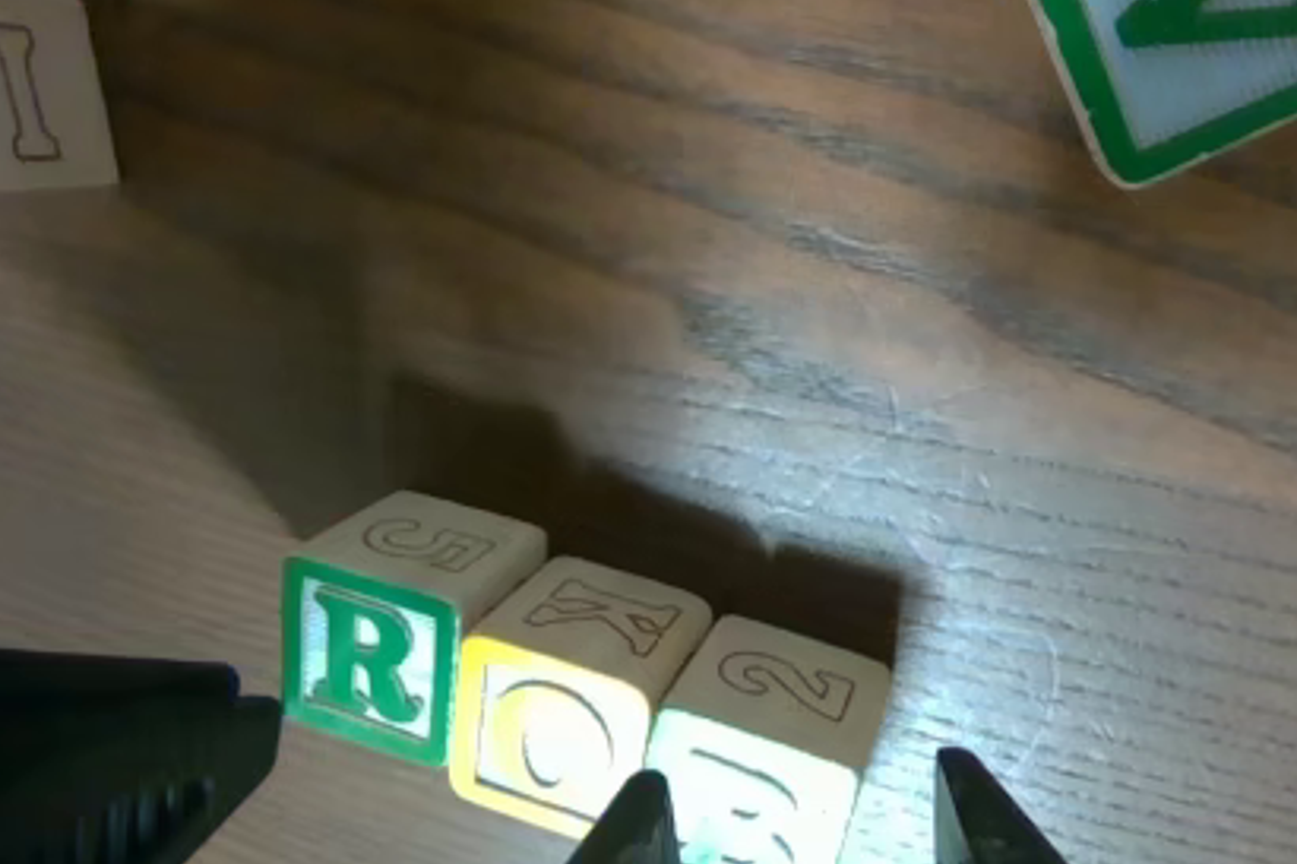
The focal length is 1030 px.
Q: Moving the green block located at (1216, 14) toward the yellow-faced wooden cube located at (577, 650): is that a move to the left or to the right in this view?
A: left
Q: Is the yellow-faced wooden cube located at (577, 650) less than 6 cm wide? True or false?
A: true
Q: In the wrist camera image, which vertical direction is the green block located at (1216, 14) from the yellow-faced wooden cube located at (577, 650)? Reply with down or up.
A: up
